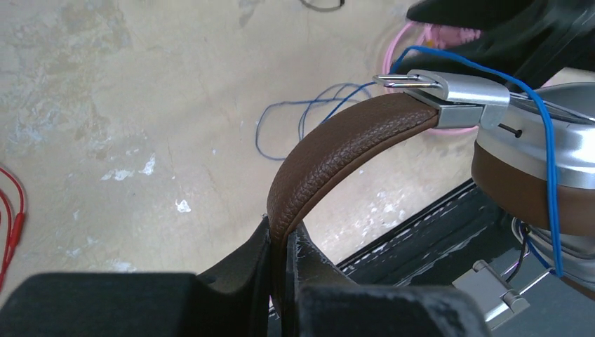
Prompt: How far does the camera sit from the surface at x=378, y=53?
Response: Estimated at 45.6 cm.

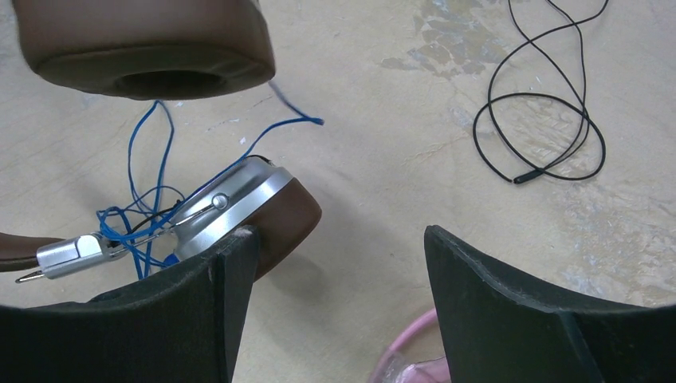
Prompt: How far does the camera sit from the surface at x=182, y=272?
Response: Estimated at 9.3 cm.

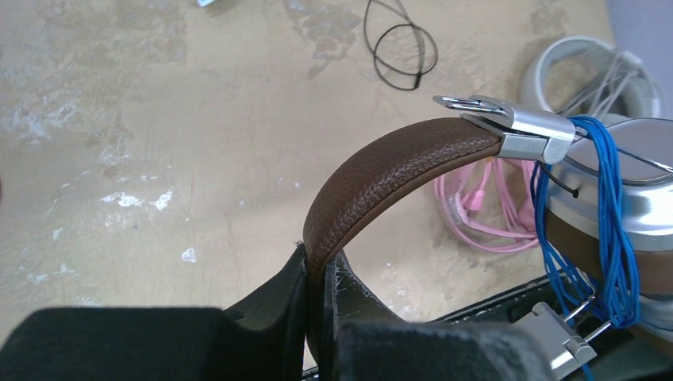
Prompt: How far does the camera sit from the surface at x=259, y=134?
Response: Estimated at 42.3 cm.

